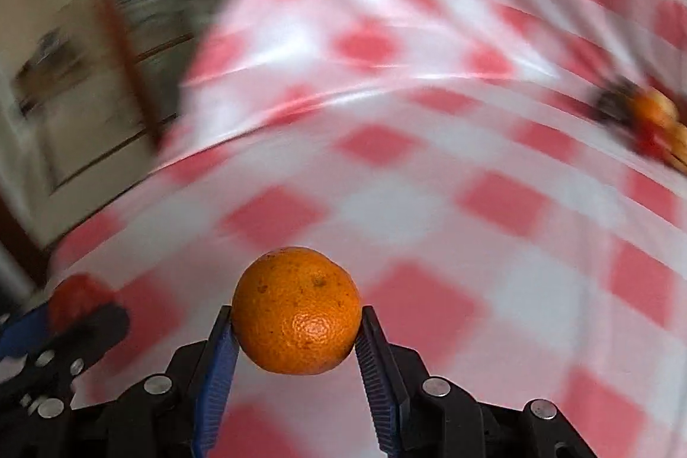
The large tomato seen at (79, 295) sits 15cm from the camera.
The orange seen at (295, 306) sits 10cm from the camera.
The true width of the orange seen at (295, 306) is 4cm.
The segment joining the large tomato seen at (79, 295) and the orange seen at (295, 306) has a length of 11cm.
